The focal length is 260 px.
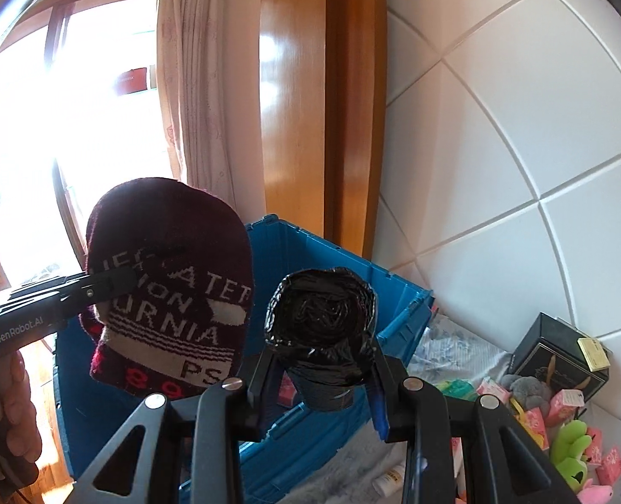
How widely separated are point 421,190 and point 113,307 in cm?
72.5

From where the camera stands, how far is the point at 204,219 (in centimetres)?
16.6

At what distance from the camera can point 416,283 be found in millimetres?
795

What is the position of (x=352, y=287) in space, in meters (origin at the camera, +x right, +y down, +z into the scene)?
(0.016, 0.014, 0.099)

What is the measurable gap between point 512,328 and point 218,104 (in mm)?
1620

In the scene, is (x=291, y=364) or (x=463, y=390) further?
(x=463, y=390)

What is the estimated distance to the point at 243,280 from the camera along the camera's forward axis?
18.2cm

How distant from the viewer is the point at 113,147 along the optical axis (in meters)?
1.060

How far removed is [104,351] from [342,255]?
1.376ft

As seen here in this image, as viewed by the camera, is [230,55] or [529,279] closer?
[529,279]

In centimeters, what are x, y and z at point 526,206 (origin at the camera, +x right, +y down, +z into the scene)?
(51.1, -12.0, 45.9)

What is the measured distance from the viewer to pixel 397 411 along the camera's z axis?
64 millimetres

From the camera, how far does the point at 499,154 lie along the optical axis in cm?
46.8

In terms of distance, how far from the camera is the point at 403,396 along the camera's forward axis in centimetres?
6.9

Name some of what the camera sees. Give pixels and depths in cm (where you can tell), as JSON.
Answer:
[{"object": "blue crate", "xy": [322, 251], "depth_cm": 52.8}, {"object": "window", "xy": [66, 87]}]

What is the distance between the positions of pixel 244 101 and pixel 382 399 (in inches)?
54.83

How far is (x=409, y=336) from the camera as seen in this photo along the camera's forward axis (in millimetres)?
322

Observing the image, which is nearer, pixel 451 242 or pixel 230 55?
pixel 451 242
